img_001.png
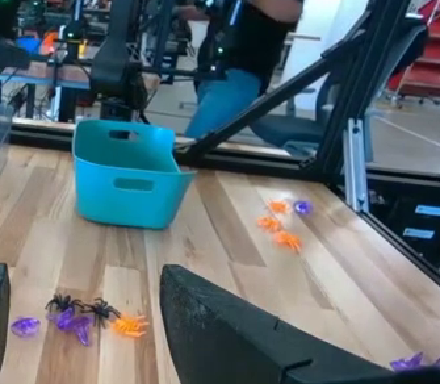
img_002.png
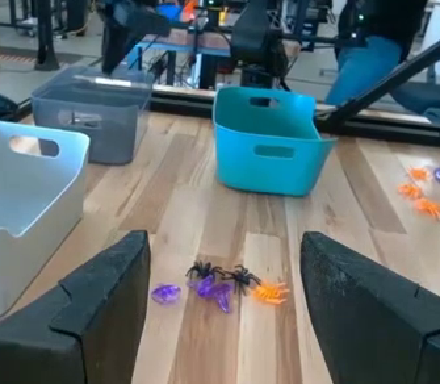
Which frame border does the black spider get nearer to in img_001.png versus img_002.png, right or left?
left
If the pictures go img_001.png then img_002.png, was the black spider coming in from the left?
yes
